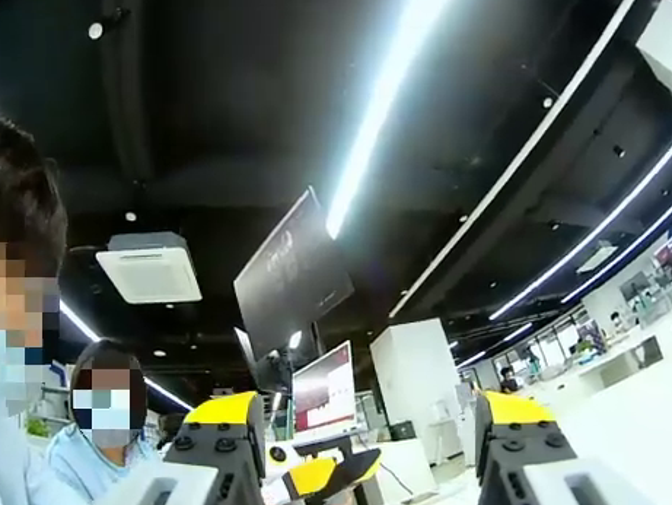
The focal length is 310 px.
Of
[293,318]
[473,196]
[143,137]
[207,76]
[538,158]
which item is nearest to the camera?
[293,318]

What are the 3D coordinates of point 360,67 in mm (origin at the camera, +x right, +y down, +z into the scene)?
(137, -1276, 1848)

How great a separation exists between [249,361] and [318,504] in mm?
1302

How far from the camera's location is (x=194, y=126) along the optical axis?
1.982 m

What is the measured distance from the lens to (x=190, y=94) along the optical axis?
5.851ft

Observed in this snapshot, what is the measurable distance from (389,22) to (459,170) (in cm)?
161.1

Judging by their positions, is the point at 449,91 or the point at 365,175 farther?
the point at 365,175

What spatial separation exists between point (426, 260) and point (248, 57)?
3163 mm

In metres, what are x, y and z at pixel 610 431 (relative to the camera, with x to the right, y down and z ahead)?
(0.457, 0.306, 0.295)

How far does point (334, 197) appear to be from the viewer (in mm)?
2494

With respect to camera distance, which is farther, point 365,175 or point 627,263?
point 627,263

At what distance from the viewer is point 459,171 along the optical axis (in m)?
2.749

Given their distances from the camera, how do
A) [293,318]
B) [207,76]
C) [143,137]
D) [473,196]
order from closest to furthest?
[293,318], [207,76], [143,137], [473,196]

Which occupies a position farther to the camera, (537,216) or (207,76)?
(537,216)

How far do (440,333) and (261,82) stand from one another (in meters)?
4.859

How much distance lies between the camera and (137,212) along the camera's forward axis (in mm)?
2424

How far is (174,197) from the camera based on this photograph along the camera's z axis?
242.3 centimetres

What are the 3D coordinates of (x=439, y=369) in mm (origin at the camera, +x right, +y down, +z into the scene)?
(1700, 1968, 4666)

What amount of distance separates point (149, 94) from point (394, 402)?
205.59 inches

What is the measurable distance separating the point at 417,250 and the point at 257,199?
2.043 metres

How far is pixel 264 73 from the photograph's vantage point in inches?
70.60

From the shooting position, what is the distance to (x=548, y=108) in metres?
2.022

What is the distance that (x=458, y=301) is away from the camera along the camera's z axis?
4835mm
